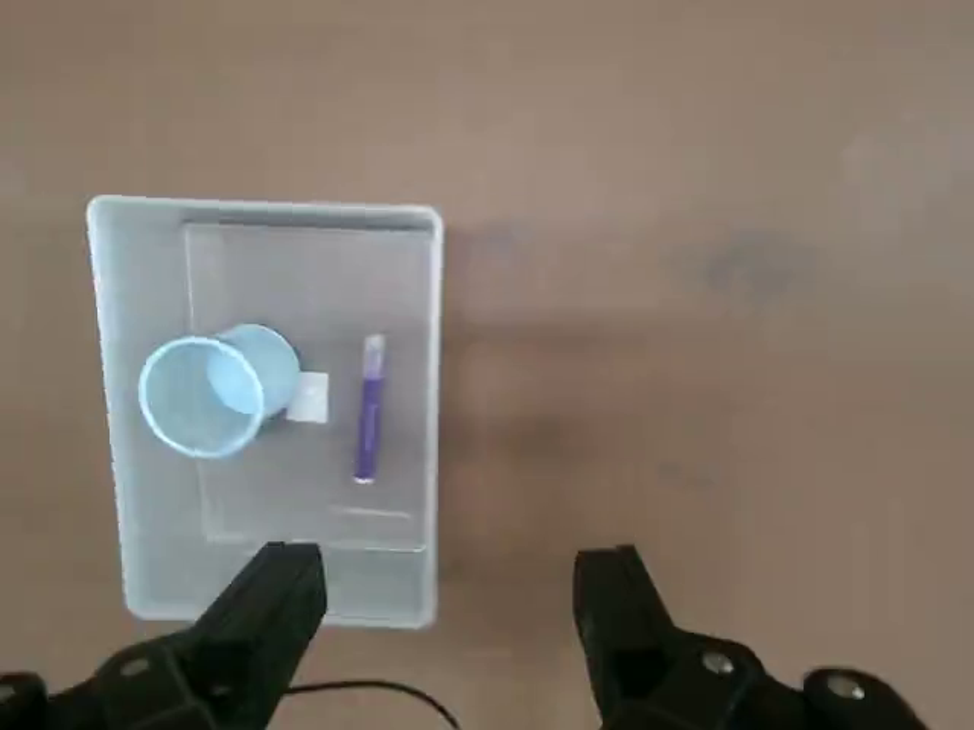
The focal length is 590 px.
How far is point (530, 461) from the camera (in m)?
0.536
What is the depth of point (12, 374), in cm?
51.4
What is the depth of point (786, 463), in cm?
53.9
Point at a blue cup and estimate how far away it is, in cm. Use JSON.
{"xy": [210, 391], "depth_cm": 51.9}
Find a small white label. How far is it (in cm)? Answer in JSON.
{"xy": [309, 403], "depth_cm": 52.2}
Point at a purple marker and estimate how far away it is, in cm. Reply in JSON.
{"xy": [373, 368], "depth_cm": 51.6}
